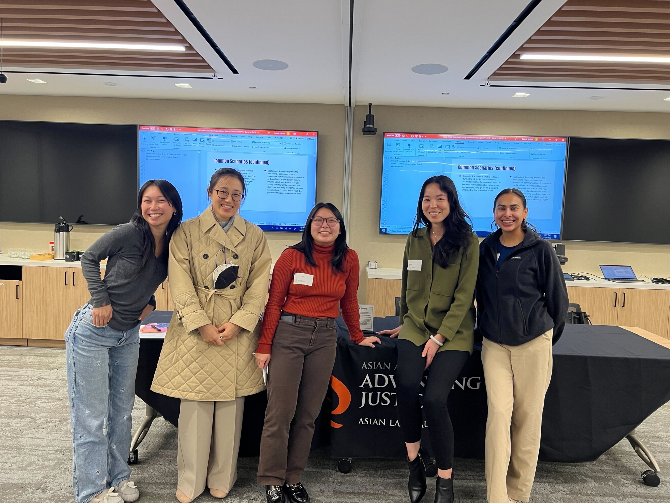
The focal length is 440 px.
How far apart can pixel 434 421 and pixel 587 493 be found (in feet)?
3.41

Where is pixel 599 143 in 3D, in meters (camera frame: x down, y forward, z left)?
(-1.17, 4.77, -2.86)

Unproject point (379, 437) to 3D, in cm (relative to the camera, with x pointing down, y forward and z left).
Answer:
(102, 243, -25)

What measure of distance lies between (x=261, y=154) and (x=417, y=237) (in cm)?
305

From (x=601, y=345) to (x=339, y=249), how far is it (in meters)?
1.60

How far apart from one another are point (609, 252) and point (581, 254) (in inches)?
12.0

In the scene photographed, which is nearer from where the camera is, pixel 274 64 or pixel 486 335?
pixel 486 335

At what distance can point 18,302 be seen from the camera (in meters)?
4.55

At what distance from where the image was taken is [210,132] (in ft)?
16.0

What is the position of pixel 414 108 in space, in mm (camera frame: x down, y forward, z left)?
(-1589, 4910, -882)

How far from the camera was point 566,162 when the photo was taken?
4789 millimetres

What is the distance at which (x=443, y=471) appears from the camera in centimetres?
207

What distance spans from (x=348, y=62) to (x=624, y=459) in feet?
10.8

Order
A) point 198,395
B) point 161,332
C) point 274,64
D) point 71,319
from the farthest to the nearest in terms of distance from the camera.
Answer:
point 71,319 → point 274,64 → point 161,332 → point 198,395

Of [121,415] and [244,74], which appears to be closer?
[121,415]

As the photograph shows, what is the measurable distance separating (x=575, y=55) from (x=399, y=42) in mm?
1413

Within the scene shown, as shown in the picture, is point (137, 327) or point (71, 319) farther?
point (71, 319)

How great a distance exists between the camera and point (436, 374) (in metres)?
2.09

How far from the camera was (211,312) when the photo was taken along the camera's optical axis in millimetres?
2098

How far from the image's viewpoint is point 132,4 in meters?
2.79

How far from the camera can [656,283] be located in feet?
15.0

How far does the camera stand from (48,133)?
488 centimetres

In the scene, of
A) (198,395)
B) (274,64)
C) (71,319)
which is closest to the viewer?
(198,395)
